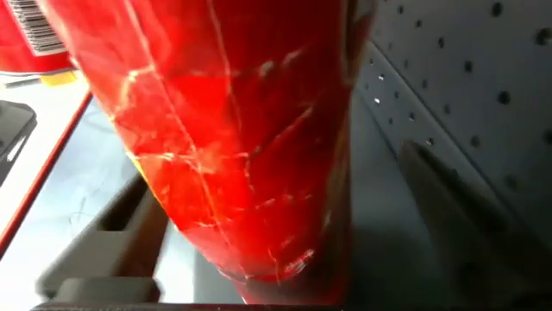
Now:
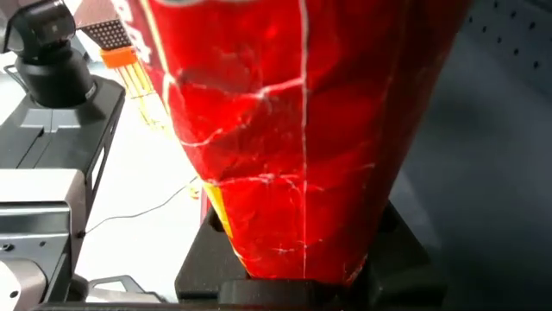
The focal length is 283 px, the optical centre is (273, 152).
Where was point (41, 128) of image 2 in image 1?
out of view
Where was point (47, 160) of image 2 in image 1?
out of view
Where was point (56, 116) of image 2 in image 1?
out of view
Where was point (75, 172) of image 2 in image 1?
out of view
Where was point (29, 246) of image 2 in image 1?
out of view
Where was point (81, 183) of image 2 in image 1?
out of view
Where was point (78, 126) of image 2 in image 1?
out of view
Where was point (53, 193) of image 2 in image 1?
out of view
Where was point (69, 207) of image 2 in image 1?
out of view
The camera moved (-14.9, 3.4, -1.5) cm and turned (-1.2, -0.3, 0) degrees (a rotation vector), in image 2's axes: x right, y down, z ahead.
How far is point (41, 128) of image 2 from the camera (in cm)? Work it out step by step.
In image 1: out of view, so can't triangulate
Depth: about 42.6 cm
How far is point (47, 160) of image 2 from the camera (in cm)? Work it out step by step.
In image 1: out of view, so can't triangulate
Depth: about 38.9 cm
